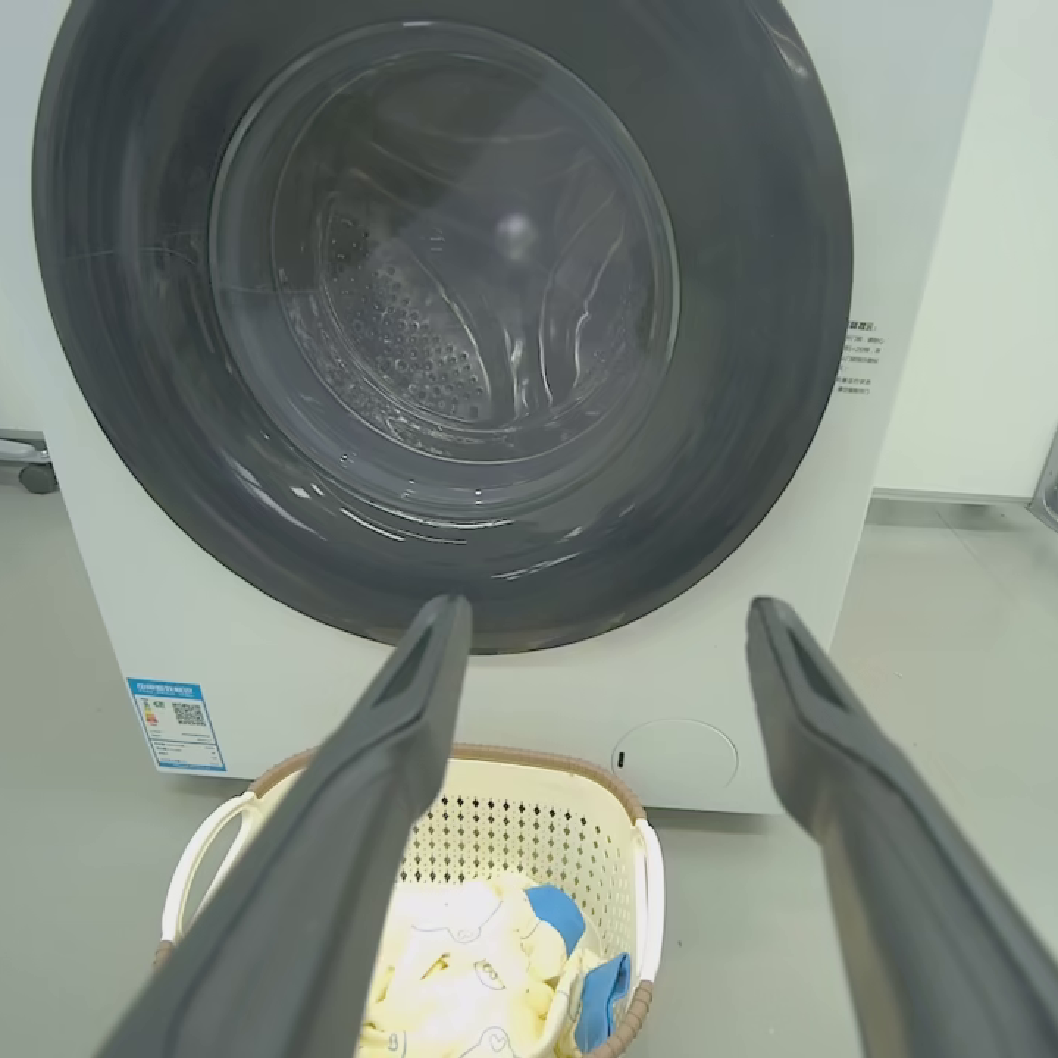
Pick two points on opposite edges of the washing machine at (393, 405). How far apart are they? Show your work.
True span ≈ 56.1 cm
Edges: (40, 405), (891, 405)
Apparent span = 891 - 40 = 851 px
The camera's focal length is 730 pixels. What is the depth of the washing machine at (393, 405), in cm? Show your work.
Distance = focal length * true span / apparent span = 730 * 56.1 / 851 = 48.1 cm
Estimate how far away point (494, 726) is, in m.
0.598
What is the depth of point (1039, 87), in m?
0.929
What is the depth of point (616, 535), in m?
0.480
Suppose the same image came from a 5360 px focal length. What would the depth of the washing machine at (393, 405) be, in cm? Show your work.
Distance = focal length * true span / apparent span = 5360 * 56.1 / 851 = 353.3 cm
